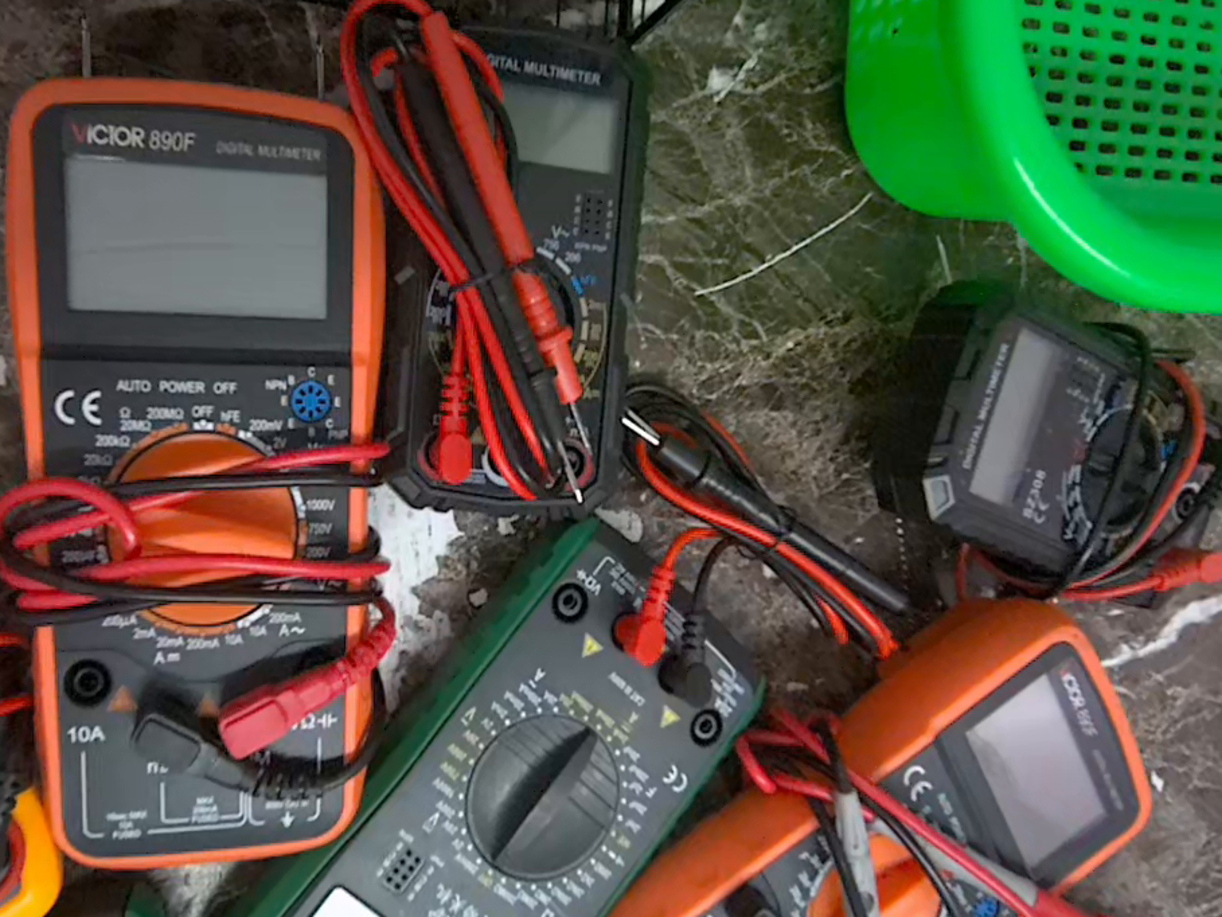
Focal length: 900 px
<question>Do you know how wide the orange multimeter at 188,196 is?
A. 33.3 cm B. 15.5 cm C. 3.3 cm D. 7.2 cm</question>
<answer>D</answer>
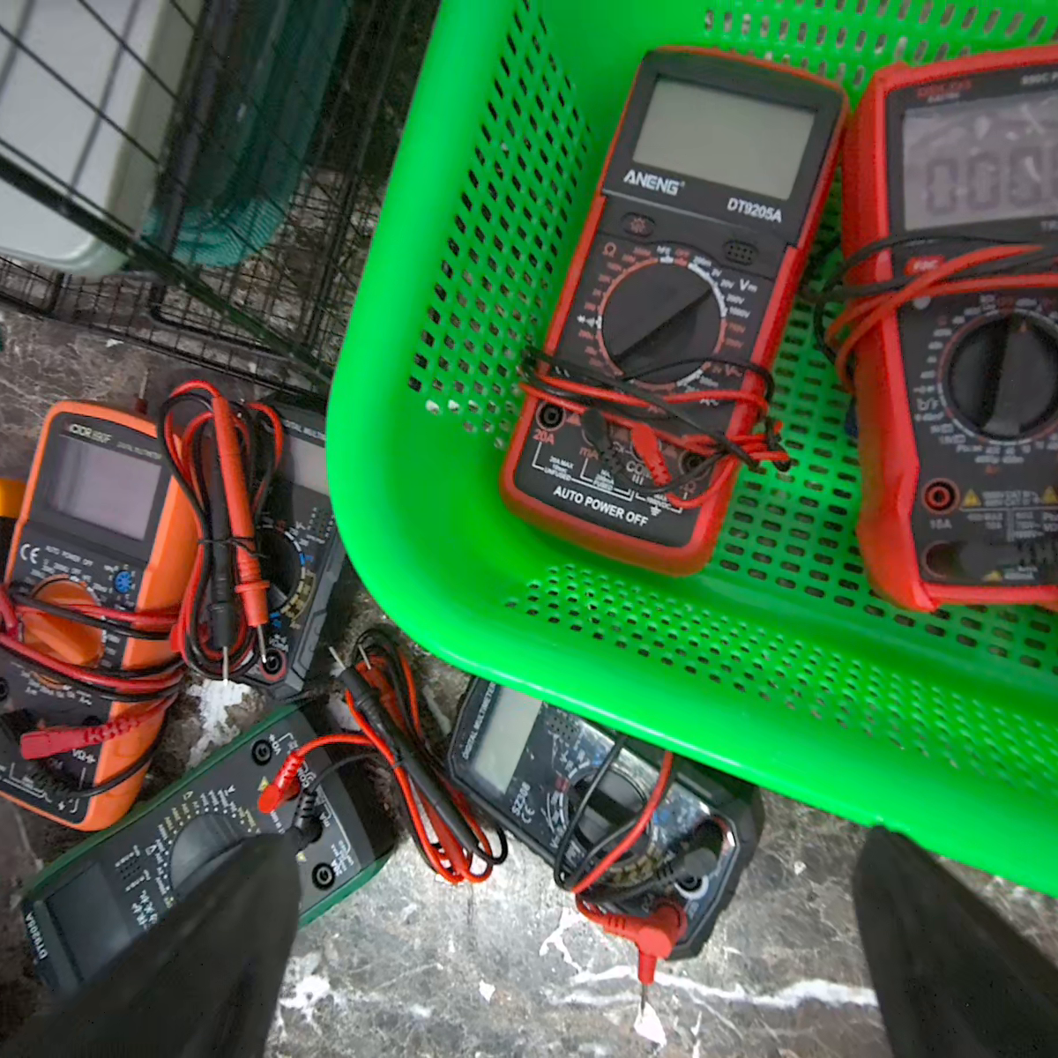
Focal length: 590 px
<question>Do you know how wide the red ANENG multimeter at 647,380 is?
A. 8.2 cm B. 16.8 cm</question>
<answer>A</answer>
